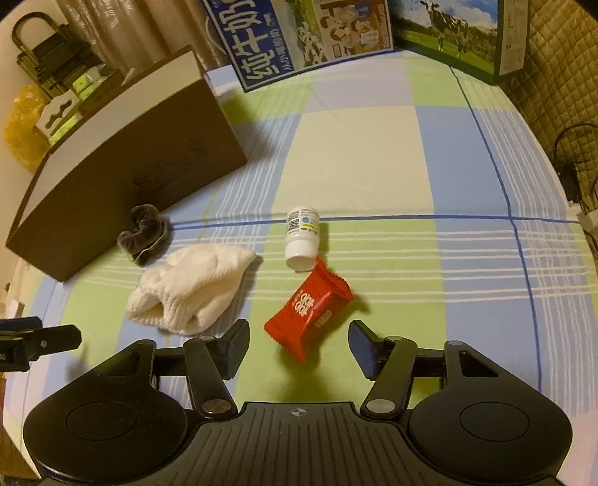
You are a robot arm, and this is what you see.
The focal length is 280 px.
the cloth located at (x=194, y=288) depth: 7.4in
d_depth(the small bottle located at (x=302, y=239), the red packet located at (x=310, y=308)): 1.4in
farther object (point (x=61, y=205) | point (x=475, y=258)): point (x=61, y=205)
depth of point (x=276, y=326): 7.4in
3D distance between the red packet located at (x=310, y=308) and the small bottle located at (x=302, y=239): 2.3in
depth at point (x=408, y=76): 12.8in
